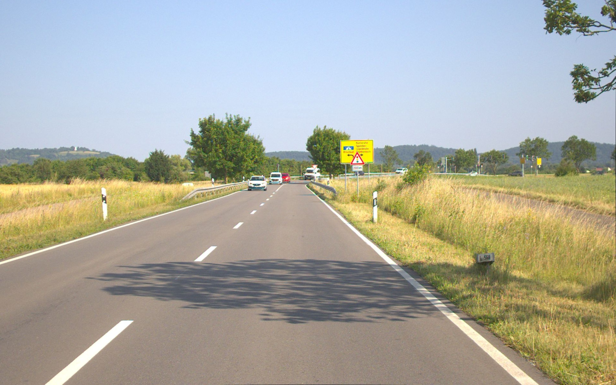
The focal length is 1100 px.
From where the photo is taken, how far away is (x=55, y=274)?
16.8 m

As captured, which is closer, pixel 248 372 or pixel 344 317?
pixel 248 372

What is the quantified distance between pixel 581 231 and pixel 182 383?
15.7 meters

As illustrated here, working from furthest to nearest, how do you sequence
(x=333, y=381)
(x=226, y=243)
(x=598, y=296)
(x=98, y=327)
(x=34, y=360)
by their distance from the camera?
1. (x=226, y=243)
2. (x=598, y=296)
3. (x=98, y=327)
4. (x=34, y=360)
5. (x=333, y=381)

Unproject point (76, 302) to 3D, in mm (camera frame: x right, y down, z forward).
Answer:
(-2742, 1353, 13152)

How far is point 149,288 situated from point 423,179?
125ft

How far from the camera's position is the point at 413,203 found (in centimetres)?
4405

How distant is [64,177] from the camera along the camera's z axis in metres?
63.4

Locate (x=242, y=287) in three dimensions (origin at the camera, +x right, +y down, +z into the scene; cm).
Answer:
(-87, 134, 1501)

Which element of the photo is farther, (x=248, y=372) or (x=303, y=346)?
(x=303, y=346)

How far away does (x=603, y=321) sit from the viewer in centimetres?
1168

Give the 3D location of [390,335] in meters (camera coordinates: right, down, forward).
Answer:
(0.81, 1.39, 10.47)

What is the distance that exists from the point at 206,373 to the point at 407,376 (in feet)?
5.11

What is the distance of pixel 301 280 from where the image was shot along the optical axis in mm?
15961

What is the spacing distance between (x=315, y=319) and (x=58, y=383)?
13.6 feet

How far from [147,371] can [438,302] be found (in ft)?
17.9

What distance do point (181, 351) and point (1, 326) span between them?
2472 mm

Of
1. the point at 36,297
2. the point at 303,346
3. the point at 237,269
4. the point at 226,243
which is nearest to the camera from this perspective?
the point at 303,346

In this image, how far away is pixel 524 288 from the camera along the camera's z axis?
15.2m

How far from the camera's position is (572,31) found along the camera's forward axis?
10.7m

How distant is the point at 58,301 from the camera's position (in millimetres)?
13251

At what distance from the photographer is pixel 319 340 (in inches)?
401

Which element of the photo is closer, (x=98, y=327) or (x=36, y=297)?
(x=98, y=327)
